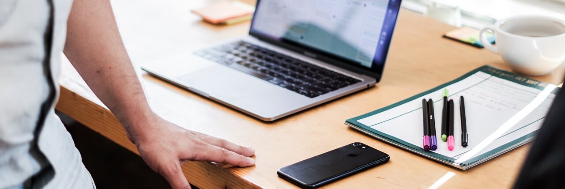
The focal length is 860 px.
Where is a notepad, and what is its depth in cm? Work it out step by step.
Location: (486, 116)
Endpoints: (347, 123), (552, 101)
Apparent size = sqrt((552 - 347)^2 + (123 - 101)^2) = 206 px
Physical size ≈ 29.0 cm
Depth = focal length * physical size / apparent size = 860 * 29.0 / 206 = 121.1 cm
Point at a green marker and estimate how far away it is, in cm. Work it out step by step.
Location: (445, 116)
Endpoints: (443, 141), (446, 88)
Apparent size = sqrt((446 - 443)^2 + (141 - 88)^2) = 53 px
Physical size ≈ 7.1 cm
Depth = focal length * physical size / apparent size = 860 * 7.1 / 53 = 115.2 cm
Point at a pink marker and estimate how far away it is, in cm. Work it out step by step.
Location: (451, 126)
Endpoints: (451, 99), (451, 150)
Apparent size = 150 - 99 = 51 px
Physical size ≈ 6.8 cm
Depth = focal length * physical size / apparent size = 860 * 6.8 / 51 = 114.7 cm
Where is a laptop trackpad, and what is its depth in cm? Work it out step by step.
Location: (225, 83)
Endpoints: (178, 77), (271, 86)
Apparent size = sqrt((271 - 178)^2 + (86 - 77)^2) = 93 px
Physical size ≈ 14.4 cm
Depth = focal length * physical size / apparent size = 860 * 14.4 / 93 = 133.2 cm
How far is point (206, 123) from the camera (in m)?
1.22
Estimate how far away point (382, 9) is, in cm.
133.2
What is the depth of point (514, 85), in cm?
131.6
